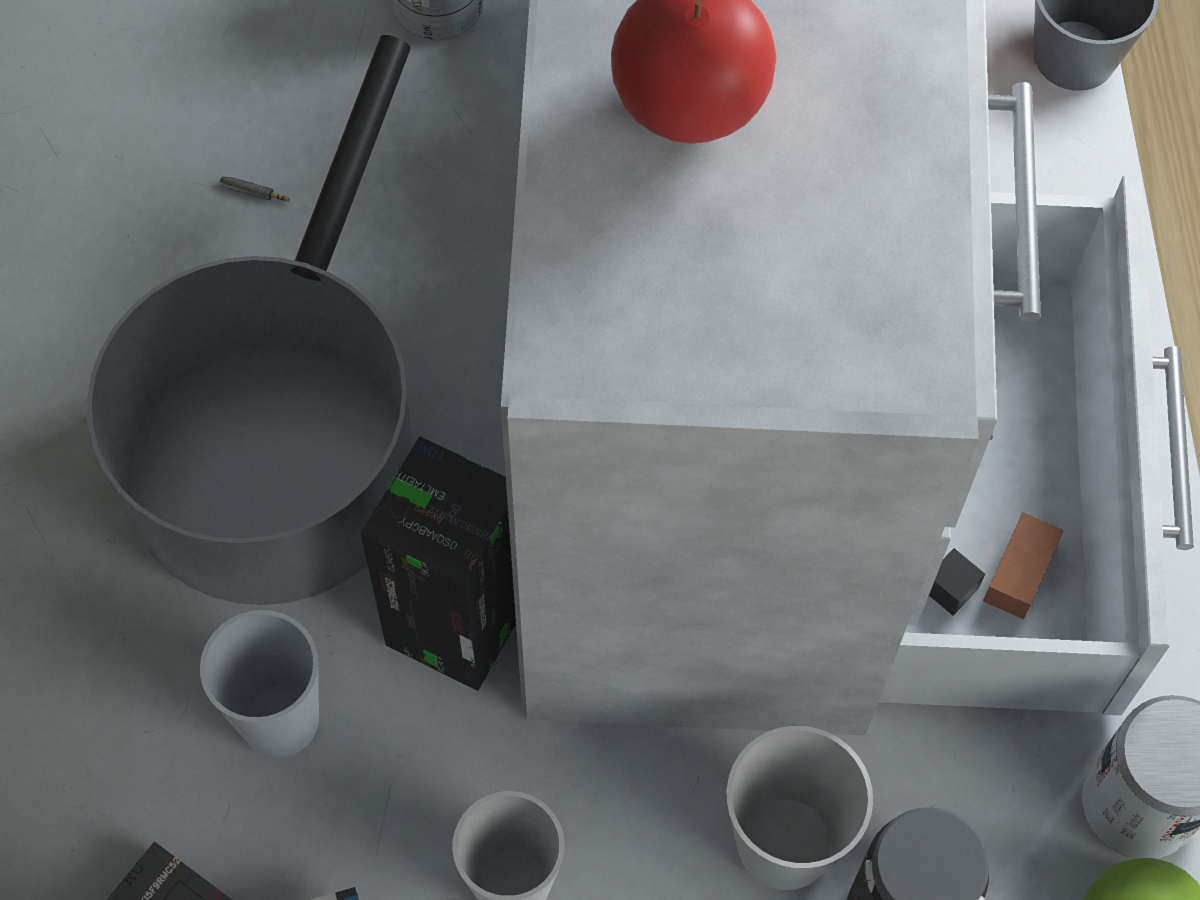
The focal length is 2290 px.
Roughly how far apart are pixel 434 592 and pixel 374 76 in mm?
371

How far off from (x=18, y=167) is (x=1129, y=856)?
35.38 inches

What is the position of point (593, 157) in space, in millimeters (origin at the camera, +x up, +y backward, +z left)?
(143, -1115, 3)

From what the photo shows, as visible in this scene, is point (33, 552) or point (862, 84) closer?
point (862, 84)

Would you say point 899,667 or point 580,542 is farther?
point 899,667

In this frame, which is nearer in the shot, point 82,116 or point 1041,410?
point 1041,410

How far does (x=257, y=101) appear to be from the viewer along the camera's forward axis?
5.449 feet

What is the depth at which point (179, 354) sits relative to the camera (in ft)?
5.06

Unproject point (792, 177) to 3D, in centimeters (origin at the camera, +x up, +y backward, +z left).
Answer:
(13.2, -111.1, -9.3)

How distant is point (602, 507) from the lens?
1.15m

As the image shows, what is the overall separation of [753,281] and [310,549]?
1.474ft

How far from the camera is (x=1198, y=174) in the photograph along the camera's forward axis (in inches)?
95.02

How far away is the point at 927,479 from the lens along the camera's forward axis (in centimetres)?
109.8

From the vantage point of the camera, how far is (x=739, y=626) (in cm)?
129.4

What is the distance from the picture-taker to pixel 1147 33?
2.49m

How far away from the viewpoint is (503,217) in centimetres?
162.3

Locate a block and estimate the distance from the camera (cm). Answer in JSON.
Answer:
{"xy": [1023, 565], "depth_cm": 147.2}

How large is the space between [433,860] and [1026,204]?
0.56m
